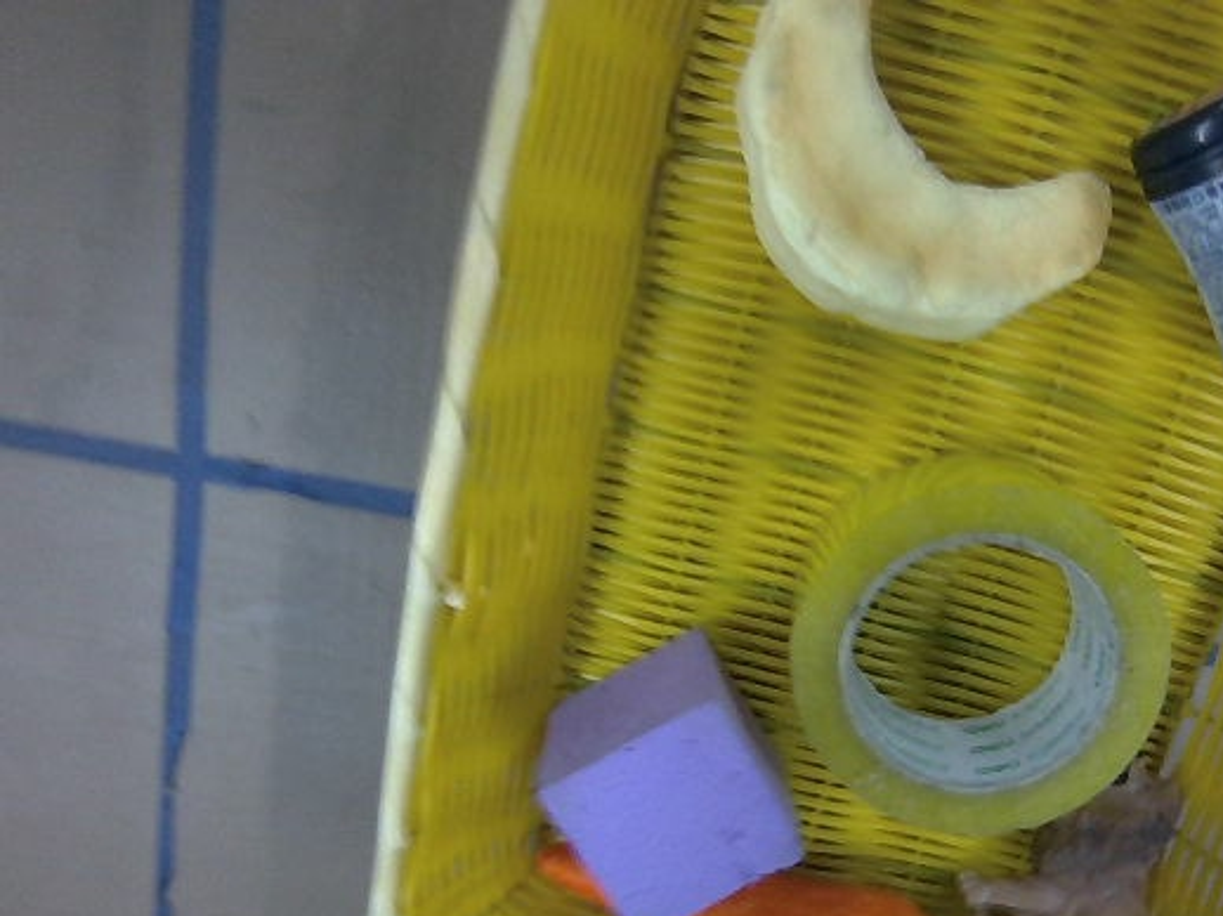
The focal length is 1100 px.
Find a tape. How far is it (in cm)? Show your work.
Pixel: (1009, 768)
Opposite edges: (818, 561), (1139, 747)
Apparent size = sqrt((1139 - 818)^2 + (747 - 561)^2) = 371 px
Actual size: about 11.2 cm
Distance = focal length * actual size / apparent size = 1100 * 11.2 / 371 = 33.2 cm
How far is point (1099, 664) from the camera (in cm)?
33.5
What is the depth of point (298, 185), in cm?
34.6
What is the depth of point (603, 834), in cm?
32.0
